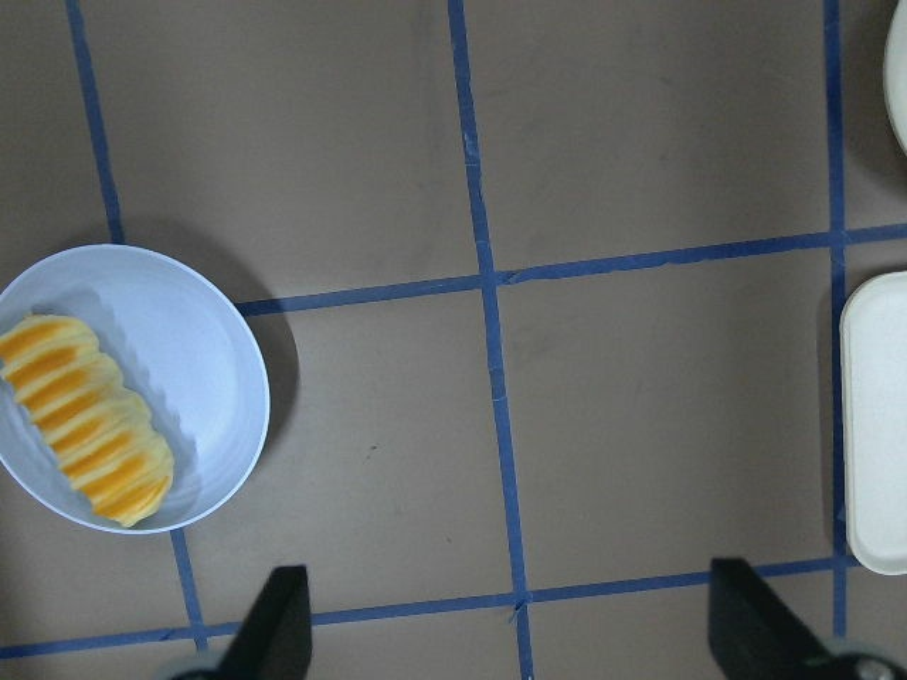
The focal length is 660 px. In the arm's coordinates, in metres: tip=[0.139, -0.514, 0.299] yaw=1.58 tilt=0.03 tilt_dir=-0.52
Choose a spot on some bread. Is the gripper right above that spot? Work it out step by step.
Bread: at (92, 421)
Where the gripper would land: (482, 370)
Error right in the image ≈ -0.253 m
Error up in the image ≈ -0.022 m
Image right, in the arm's axes = (cos(yaw), sin(yaw)) = (cos(1.58), sin(1.58)) = (-0.009, 1.000)
Image up, in the arm's axes = (-sin(yaw), cos(yaw)) = (-1.000, -0.009)
Move = error right × image right + error up × image up = -0.253 × (-0.009, 1.000) + (-0.022) × (-1.000, -0.009) = (0.024, -0.253) m
New position = tip + move = (0.139, -0.514) + (0.024, -0.253) = (0.163, -0.767) m
Distance to move = √(0.024² + (-0.253)²) = 0.254 m
Lined up (within 0.02 m)? 0.254 ≥ 0.02, so no
